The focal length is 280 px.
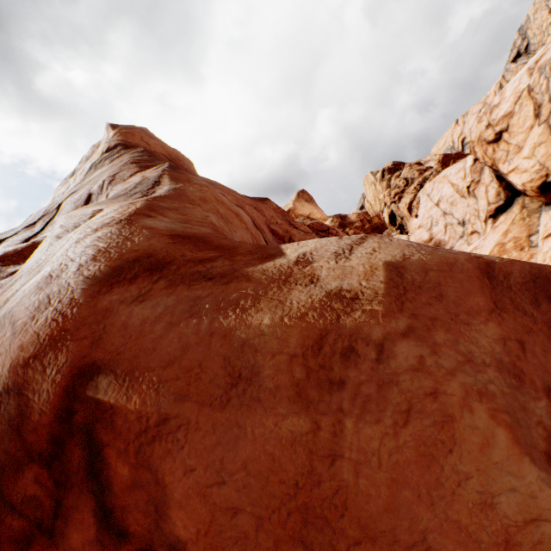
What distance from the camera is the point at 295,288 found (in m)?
2.85

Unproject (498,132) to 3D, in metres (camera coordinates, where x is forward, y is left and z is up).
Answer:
(19.30, -15.59, 10.04)

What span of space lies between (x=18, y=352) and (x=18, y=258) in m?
7.92

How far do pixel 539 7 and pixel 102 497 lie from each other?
7615cm

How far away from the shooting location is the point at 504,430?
1924 millimetres

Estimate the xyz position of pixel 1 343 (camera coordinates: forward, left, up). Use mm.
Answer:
(3246, 3231, -806)

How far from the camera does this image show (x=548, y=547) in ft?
5.58

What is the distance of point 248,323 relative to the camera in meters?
2.54

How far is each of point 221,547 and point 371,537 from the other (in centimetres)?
112

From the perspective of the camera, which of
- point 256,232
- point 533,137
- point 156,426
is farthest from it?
point 533,137

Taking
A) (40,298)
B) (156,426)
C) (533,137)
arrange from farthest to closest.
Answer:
(533,137) → (40,298) → (156,426)

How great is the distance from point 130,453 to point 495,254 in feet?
83.3

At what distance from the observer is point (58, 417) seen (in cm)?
256

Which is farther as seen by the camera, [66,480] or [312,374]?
[66,480]

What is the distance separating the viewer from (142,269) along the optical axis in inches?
128

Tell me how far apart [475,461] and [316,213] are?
196ft

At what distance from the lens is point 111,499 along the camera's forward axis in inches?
91.8

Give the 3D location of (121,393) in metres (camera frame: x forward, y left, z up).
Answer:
(2.41, 1.34, -1.03)

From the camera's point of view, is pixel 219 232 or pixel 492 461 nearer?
pixel 492 461

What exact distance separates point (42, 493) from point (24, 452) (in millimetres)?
434

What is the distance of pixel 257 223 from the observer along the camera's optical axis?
735cm

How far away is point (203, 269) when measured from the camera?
126 inches

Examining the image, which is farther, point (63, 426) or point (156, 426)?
point (63, 426)
